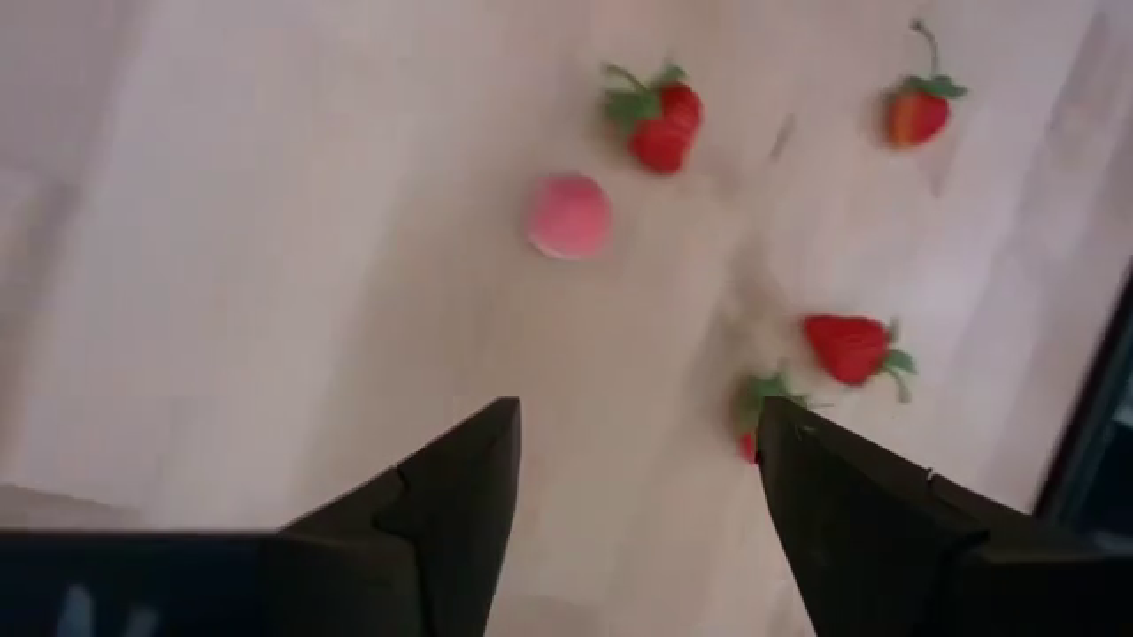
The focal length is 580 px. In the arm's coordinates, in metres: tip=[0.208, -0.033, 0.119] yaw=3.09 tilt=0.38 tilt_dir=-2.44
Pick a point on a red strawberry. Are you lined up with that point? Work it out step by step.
Red strawberry: pixel (917, 107)
Going straight down, the gripper lands at: (507, 343)
Gap right in the picture ≈ 0.183 m
Gap up in the picture ≈ 0.103 m
Picture right, in the arm's axes = (cos(yaw), sin(yaw)) = (cos(3.09), sin(3.09)) = (-0.999, 0.052)
Picture up, in the arm's axes = (-sin(yaw), cos(yaw)) = (-0.052, -0.999)
Move = gap right × picture right + gap up × picture up = 0.183 × (-0.999, 0.052) + 0.103 × (-0.052, -0.999) = (-0.188, -0.093) m
Target = tip + move = (0.208, -0.033) + (-0.188, -0.093) = (0.020, -0.126) m
Length of the move = √((-0.188)² + (-0.093)²) = 0.210 m
Lined up (within 0.02 m)? 0.210 ≥ 0.02, so no
